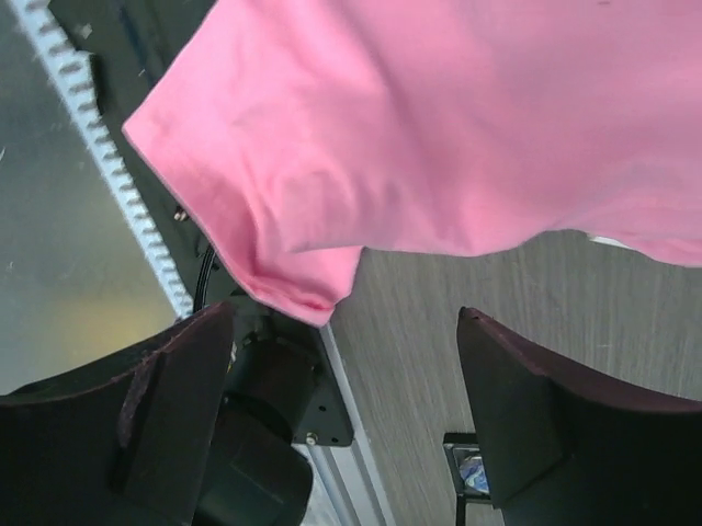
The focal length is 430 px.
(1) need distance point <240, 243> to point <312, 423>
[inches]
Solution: Approximately 7.2 inches
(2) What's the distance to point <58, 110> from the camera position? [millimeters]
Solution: Approximately 269 millimeters
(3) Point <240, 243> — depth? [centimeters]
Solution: Approximately 27.8 centimeters
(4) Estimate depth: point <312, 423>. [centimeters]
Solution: Approximately 37.2 centimeters
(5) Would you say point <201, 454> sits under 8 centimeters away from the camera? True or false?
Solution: False
